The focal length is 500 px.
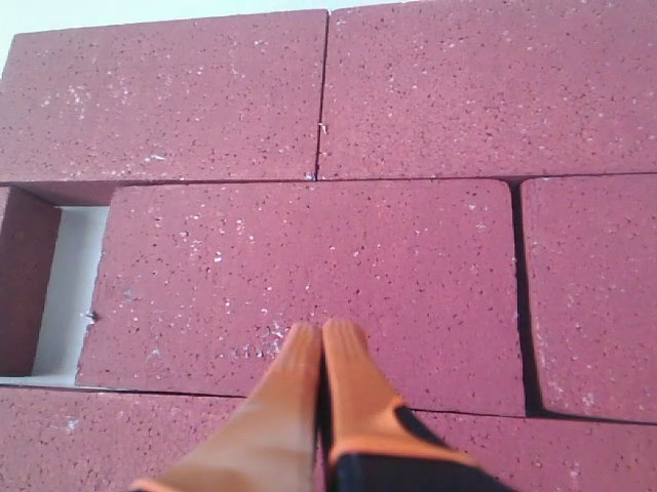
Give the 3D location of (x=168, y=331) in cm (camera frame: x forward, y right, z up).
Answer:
(28.3, -8.8, -6.0)

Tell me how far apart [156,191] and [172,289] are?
0.064 m

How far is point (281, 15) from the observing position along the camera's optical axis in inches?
13.05

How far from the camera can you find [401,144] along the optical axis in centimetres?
28.7

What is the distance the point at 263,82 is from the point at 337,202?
0.096m

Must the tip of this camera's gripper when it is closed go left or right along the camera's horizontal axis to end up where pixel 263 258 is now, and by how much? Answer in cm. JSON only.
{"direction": "left", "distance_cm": 3.5}

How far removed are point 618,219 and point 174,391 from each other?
0.798 feet

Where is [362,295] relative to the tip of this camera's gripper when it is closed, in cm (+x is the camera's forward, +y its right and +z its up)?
(14.6, 2.0, -0.5)

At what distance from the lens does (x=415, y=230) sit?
10.66 inches

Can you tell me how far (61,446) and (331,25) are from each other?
29.0cm

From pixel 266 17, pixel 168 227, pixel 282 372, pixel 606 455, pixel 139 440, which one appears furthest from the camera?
pixel 266 17

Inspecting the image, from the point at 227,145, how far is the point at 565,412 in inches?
9.04

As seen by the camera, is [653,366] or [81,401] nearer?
[653,366]

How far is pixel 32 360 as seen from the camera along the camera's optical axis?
1.131ft

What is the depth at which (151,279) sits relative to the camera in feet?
0.968

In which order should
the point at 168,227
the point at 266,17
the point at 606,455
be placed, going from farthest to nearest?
the point at 266,17 → the point at 168,227 → the point at 606,455

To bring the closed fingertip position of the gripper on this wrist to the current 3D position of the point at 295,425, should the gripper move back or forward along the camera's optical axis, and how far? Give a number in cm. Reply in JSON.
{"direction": "back", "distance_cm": 4.6}

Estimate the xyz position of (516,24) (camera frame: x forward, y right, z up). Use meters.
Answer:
(0.294, 0.110, 0.116)

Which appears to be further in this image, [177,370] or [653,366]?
[177,370]

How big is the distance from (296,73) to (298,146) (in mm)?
50

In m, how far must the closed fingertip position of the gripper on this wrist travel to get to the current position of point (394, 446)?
0.052

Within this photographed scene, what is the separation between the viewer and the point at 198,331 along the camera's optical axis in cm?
27.9

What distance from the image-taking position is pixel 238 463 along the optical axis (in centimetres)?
6.3

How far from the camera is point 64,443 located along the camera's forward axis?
0.275 meters

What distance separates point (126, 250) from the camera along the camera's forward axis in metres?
0.304

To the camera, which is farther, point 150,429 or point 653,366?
point 150,429

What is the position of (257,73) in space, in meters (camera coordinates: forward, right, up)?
(0.322, -0.044, 0.096)
